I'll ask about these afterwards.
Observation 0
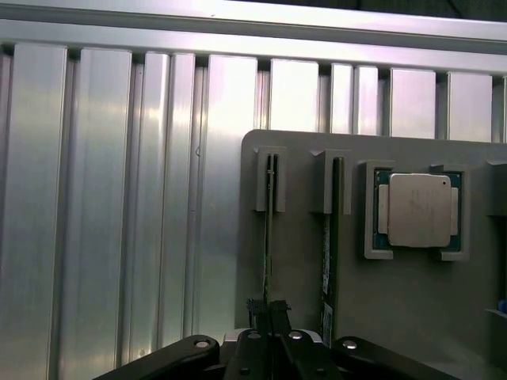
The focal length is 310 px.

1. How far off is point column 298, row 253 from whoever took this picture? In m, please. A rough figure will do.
0.19
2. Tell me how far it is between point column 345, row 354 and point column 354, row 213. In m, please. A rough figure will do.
0.11
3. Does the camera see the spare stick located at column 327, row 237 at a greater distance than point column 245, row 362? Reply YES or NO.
YES
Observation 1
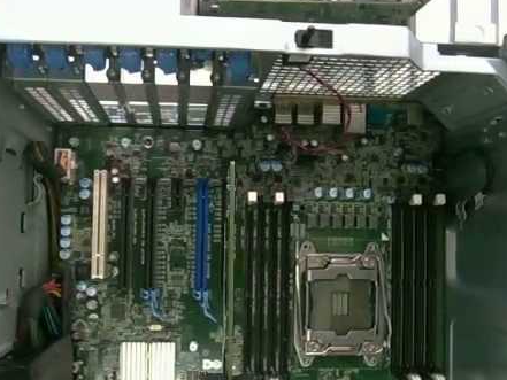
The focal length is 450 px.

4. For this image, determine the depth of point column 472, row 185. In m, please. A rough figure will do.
0.37
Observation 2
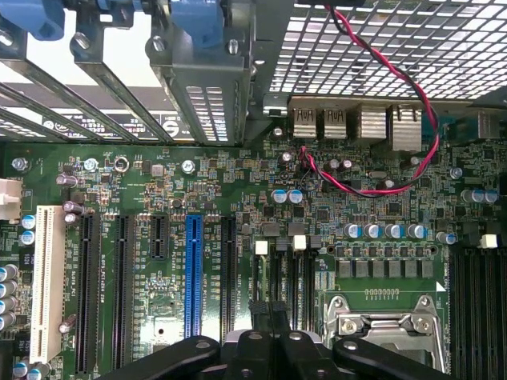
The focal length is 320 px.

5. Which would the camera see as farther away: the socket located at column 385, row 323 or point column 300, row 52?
socket located at column 385, row 323
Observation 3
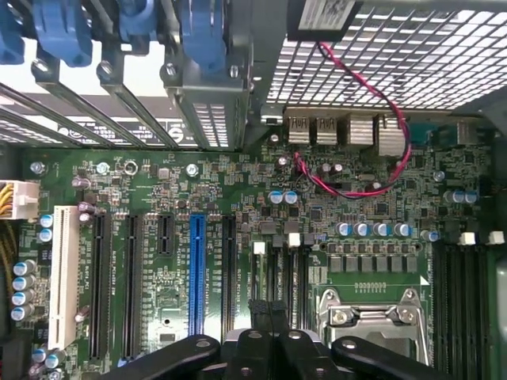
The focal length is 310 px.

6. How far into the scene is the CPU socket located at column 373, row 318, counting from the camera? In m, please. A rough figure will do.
0.20
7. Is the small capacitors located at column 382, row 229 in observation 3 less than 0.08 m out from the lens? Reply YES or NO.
NO
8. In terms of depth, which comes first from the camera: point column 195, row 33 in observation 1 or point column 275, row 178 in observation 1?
point column 195, row 33 in observation 1
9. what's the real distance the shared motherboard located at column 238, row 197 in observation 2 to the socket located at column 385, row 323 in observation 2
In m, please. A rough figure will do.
0.12
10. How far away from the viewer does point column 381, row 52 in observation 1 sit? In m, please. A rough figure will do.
0.24
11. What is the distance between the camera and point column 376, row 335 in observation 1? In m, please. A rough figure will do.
0.38
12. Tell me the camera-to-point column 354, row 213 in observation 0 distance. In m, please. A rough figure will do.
0.19
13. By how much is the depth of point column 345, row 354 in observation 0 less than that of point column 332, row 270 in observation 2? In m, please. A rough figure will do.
0.10
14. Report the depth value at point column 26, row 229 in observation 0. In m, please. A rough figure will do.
0.19
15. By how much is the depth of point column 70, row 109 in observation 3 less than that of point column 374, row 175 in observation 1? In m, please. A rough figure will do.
0.27
